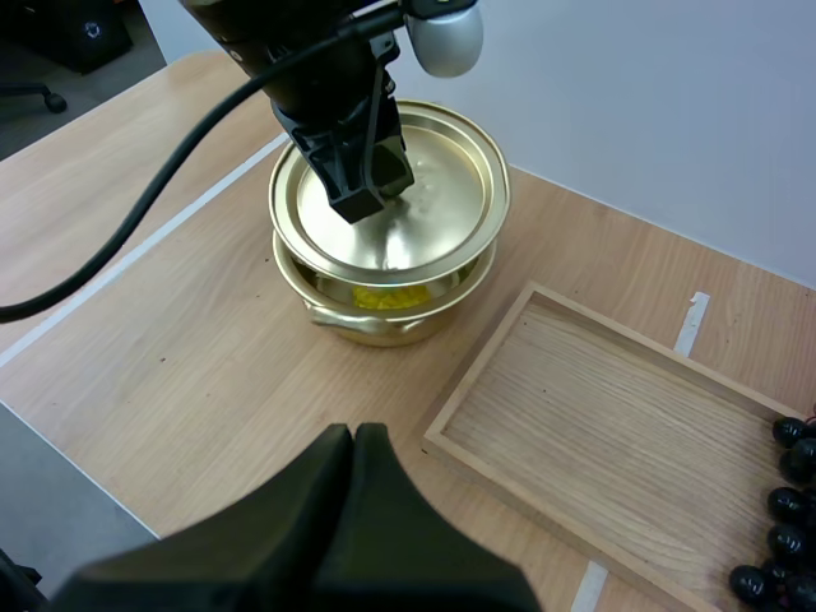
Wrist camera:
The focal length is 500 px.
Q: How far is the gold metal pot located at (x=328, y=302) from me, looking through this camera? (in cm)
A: The camera is 32.0 cm from the gold metal pot located at (x=328, y=302).
